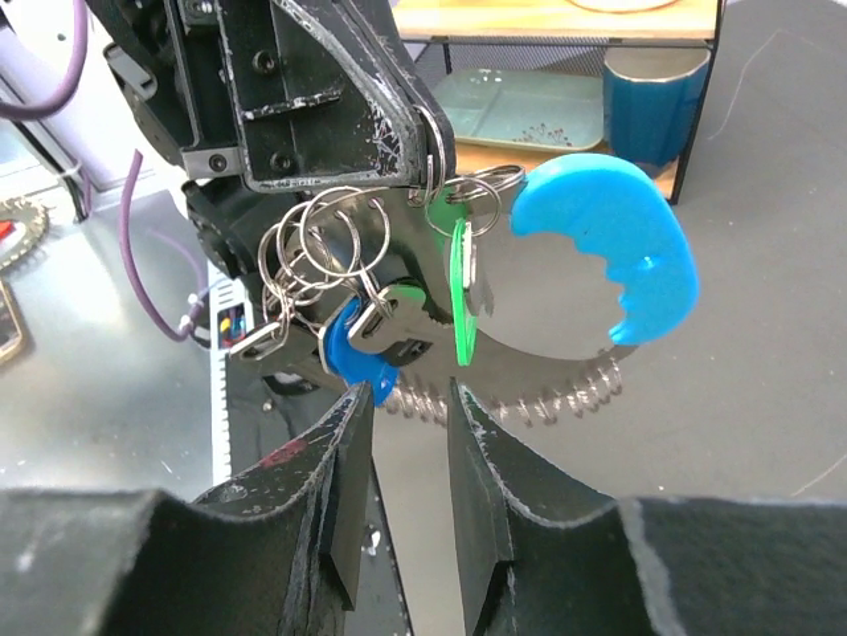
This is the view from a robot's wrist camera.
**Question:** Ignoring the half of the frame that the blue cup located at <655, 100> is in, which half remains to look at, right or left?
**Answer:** Left

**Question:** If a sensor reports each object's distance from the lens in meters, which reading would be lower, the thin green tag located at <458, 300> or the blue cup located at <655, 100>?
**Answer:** The thin green tag

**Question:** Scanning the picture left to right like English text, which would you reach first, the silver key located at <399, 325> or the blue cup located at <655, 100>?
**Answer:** The silver key

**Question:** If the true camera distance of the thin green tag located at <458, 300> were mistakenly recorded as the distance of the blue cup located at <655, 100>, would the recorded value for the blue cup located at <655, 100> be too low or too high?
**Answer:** Too low

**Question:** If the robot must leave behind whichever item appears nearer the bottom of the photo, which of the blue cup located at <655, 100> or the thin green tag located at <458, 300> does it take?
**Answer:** The blue cup

